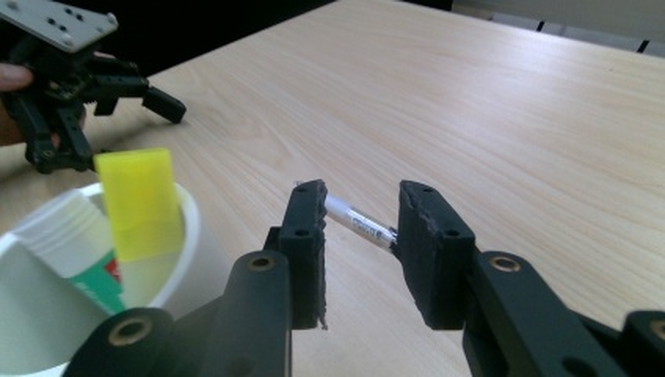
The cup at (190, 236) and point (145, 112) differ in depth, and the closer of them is the cup at (190, 236).
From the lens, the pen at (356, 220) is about 0.230m away.
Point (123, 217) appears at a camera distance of 0.123m.
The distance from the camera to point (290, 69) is 0.419m.
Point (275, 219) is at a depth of 0.250m.
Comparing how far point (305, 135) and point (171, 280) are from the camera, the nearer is point (171, 280).
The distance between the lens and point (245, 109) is 0.366m.
